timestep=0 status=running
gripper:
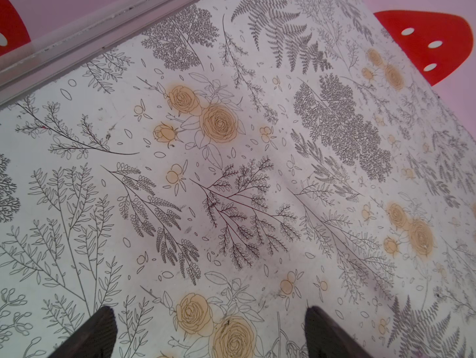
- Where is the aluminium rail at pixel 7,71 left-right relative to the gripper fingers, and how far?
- Left 19.4 cm
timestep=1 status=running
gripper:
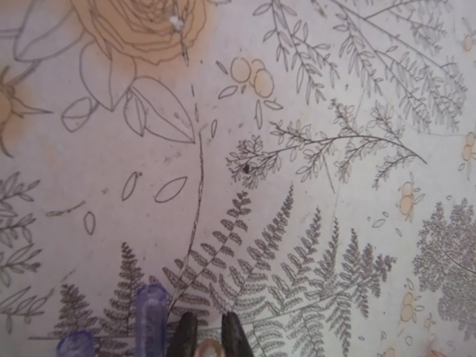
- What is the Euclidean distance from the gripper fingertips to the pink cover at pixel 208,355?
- Approx. 2.3 cm
